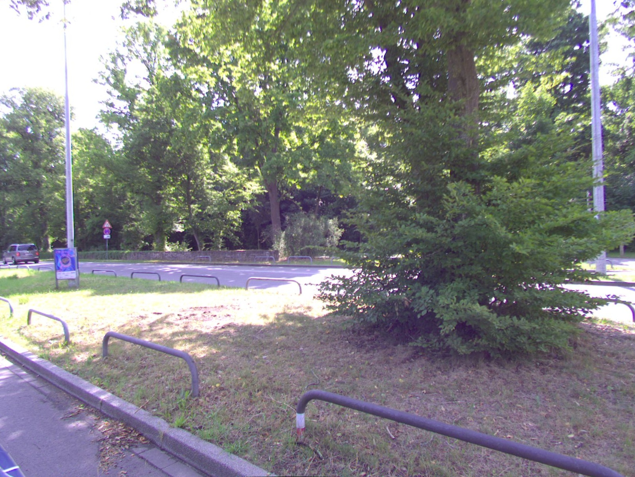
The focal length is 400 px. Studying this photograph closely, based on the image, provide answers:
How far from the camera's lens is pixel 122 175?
33.6m

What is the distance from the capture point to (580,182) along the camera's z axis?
4272 mm

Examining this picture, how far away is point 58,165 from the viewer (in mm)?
48835

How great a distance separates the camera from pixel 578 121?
4.40 m

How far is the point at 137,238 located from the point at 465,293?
4168cm

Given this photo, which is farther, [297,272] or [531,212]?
[297,272]

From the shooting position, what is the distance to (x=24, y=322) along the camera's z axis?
6630 mm

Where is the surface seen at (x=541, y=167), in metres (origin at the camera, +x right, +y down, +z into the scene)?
(2.46, -0.76, 4.53)

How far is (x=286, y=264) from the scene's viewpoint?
2298cm

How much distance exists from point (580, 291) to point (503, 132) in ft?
5.82

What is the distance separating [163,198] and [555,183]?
30584 millimetres

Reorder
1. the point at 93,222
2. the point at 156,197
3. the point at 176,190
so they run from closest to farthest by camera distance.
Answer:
the point at 176,190 → the point at 156,197 → the point at 93,222

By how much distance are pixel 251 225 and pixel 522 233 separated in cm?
4490

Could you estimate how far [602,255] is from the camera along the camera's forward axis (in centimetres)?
392

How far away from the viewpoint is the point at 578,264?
3848 mm

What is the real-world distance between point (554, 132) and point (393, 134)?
1.78 meters

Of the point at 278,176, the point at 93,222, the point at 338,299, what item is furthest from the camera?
the point at 93,222

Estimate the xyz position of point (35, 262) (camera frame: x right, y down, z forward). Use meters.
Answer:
(-22.47, 1.83, 30.16)

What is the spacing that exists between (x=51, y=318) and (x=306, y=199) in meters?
38.2

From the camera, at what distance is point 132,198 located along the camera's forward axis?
38551mm

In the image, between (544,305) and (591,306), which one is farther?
(544,305)

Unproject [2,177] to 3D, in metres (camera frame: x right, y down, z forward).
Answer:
(-37.24, -7.00, 44.46)
